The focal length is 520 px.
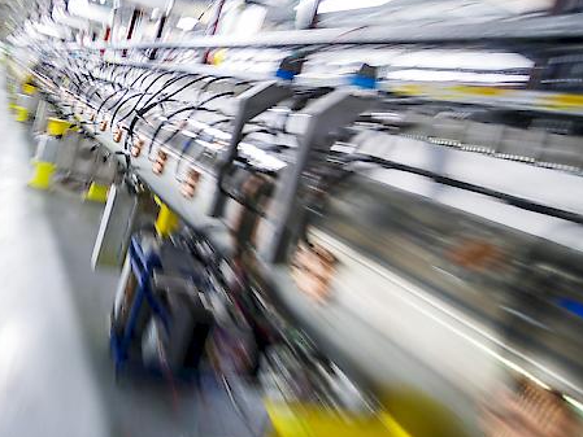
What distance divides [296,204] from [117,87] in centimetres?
460

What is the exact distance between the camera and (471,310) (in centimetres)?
83

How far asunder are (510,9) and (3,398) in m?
2.82

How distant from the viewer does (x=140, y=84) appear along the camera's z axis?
469cm

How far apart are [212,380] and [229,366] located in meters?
0.29

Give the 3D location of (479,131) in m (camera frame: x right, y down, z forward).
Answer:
(0.54, -0.25, 1.47)

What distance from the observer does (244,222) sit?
154cm

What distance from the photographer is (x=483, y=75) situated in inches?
80.7

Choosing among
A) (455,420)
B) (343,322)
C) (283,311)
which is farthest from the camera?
(283,311)

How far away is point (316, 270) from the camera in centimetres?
114

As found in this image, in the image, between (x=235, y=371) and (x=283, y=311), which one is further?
(x=235, y=371)

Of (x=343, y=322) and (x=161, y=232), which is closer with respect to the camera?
(x=343, y=322)

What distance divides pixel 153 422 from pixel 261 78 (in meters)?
1.79

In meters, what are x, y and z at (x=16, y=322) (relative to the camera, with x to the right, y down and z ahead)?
(-1.64, 0.62, 3.12)

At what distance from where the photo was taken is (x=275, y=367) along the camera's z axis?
95.8 inches

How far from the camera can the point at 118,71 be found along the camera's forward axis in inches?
237

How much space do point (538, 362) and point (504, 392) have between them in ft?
0.20

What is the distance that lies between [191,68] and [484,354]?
2.17 meters

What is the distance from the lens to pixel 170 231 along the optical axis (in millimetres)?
3781

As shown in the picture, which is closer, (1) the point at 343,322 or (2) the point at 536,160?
(1) the point at 343,322

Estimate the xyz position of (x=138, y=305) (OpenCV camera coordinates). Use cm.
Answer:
(-86, 49, 293)

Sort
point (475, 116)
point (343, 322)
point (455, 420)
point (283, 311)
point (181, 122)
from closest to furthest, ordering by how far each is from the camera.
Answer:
point (455, 420), point (343, 322), point (283, 311), point (475, 116), point (181, 122)

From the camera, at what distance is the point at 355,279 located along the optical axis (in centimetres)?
104
